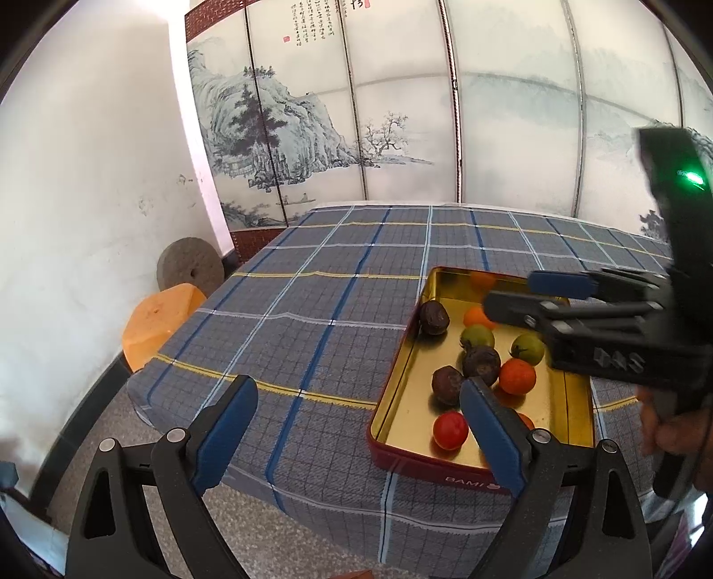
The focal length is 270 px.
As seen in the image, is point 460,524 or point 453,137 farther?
point 453,137

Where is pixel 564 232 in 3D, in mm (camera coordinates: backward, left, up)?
(-487, -481, 162)

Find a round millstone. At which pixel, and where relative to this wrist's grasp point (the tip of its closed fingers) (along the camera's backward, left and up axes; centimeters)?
(189, 269), offset (-126.3, 99.3, 22.5)

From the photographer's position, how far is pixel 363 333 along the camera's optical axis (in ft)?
1.057

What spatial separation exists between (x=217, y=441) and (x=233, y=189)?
172.0 cm

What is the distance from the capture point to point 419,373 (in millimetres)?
265

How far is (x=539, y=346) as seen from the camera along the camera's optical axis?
0.746ft

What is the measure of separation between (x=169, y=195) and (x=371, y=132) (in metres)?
1.203

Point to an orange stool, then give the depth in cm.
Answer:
(158, 320), 67.8 cm

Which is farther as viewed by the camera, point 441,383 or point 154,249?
point 154,249

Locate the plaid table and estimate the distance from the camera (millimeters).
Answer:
(312, 303), 381 millimeters

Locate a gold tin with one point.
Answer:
(403, 374)

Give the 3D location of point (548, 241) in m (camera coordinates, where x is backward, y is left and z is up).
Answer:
(-0.458, -0.396, 0.125)

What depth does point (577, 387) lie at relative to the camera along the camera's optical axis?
0.202 m

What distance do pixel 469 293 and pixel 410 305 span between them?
0.079 metres

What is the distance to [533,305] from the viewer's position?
0.123 m

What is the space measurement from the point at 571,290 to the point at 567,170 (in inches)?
37.98

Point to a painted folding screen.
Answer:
(401, 111)

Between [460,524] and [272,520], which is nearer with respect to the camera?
[460,524]

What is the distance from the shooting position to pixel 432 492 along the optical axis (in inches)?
6.59

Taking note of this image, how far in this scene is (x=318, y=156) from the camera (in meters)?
1.205

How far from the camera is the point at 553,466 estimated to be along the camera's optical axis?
51 mm
